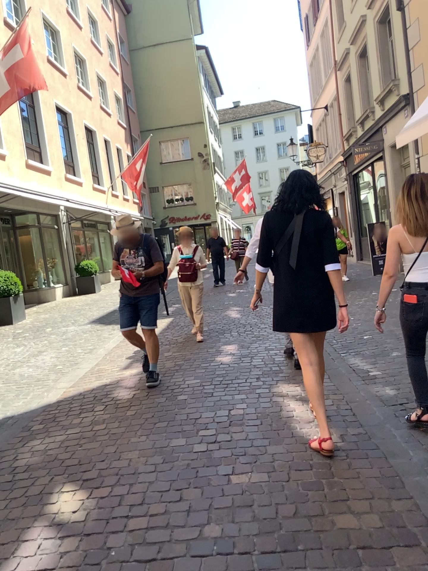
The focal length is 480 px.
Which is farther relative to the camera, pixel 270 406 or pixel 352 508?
pixel 270 406

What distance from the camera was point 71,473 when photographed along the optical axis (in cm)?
286

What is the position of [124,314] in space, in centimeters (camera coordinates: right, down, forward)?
(-84, 29, 446)

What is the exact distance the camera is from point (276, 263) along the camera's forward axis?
2.93 metres

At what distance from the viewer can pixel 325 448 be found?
272 cm

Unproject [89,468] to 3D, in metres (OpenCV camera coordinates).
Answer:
(-0.76, 1.12, 2.88)

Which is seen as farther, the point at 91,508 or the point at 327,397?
the point at 327,397

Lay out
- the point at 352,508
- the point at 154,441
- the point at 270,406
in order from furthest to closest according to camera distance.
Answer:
the point at 270,406, the point at 154,441, the point at 352,508

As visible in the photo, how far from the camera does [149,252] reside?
4461mm

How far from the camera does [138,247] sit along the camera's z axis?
442 cm

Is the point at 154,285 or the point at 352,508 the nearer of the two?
the point at 352,508

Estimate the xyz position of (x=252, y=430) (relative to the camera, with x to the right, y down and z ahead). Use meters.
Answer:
(0.25, 0.98, 3.18)

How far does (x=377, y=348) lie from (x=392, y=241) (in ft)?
7.93

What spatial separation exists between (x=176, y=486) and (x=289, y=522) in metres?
0.68

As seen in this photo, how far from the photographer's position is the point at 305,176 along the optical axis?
290cm

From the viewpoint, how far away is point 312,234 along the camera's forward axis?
286 centimetres

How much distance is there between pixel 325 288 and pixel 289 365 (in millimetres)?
1847

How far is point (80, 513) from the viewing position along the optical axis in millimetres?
2396

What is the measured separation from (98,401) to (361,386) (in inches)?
88.3

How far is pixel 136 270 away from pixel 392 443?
2.56 metres

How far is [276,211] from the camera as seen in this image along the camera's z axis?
301cm

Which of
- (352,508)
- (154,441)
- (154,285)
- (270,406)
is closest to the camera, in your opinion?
(352,508)

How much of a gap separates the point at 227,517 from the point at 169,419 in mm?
1388
